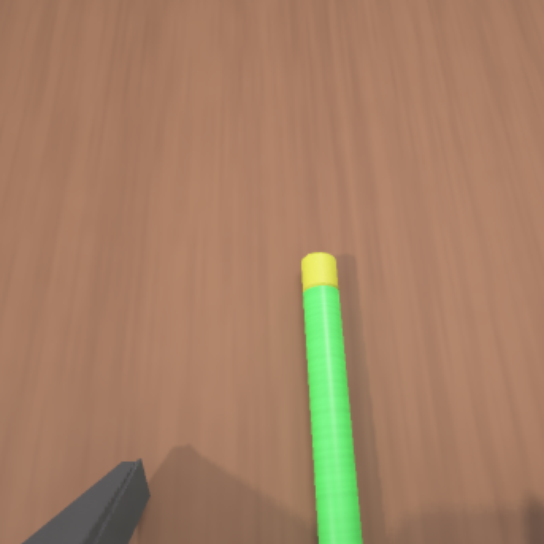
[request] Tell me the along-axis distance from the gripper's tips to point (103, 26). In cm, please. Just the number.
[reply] 13.6
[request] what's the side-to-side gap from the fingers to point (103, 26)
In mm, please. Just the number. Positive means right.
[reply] -102
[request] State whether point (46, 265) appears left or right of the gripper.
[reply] left
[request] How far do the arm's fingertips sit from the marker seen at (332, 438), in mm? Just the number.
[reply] 11
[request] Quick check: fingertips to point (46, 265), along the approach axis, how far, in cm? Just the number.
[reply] 5.1
